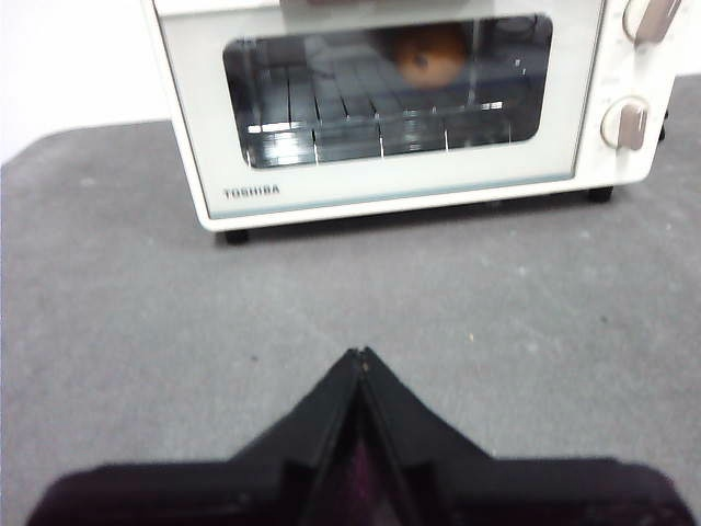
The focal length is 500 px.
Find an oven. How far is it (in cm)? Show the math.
Position in the image: (383, 176)
Edges: (172, 122), (665, 122)
Apparent size = 665 - 172 = 493 px
Real size ≈ 36.4 cm
Distance = focal length · real size / apparent size = 500 · 36.4 / 493 = 36.9 cm
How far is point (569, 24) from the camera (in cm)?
34.0
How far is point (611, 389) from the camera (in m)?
0.268
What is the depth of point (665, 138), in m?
0.549
